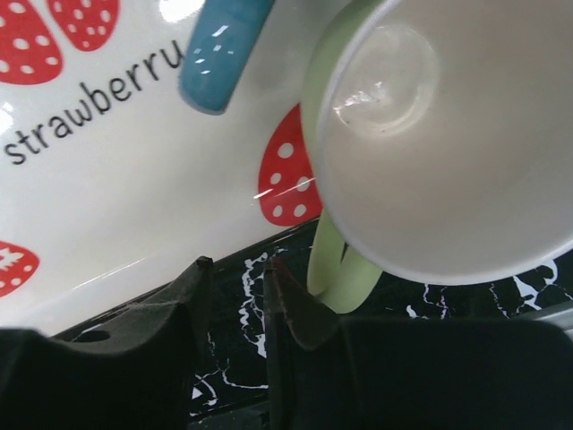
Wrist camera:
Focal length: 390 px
Operator: How far is the spot at pixel (383, 249) located from the spot at pixel (41, 251)? I need it in millimetres. Digits only.
Robot: 197
Operator: The spot at pixel (383, 249) closer than 140 mm to the lens? Yes or no?
Robot: yes
Operator: Report the point-to-point distance between the spot at pixel (19, 100) and the spot at pixel (101, 50). I need it in millimetres. Digits only.
Robot: 50
Operator: What distance is the spot at pixel (101, 50) from the camera at? I need it in millimetres. Digits only.
Robot: 171
Operator: Please tell me the depth of the spot at pixel (41, 251) as seen from the camera. I need it in millimetres. Digits only.
Robot: 214
Operator: Figure out whether the spot at pixel (77, 33) or the spot at pixel (231, 398) is nearer the camera.
Robot: spot at pixel (77, 33)
